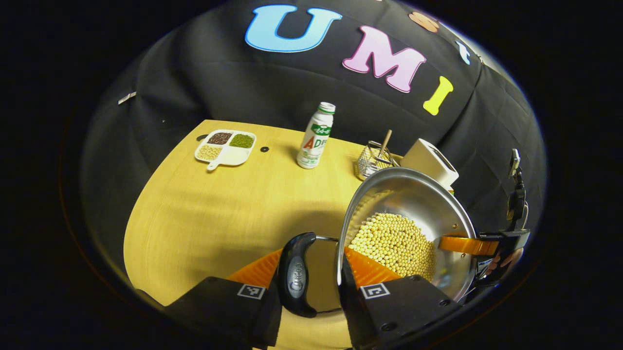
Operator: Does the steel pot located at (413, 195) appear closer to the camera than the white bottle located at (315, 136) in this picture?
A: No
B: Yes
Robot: B
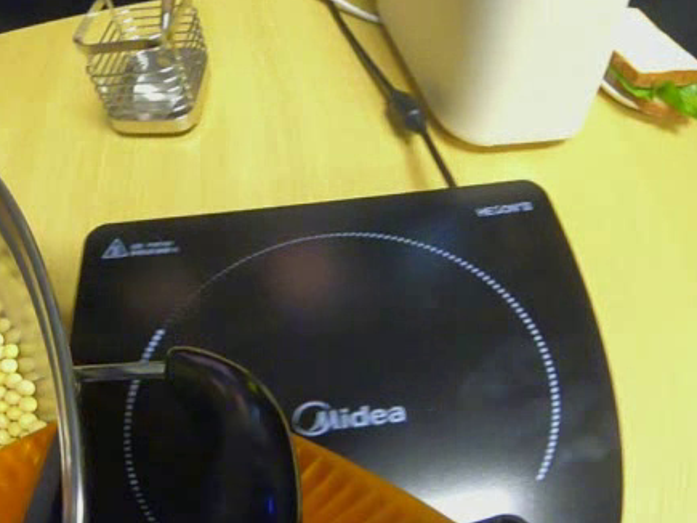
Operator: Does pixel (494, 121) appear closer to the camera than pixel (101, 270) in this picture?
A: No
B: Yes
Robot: A
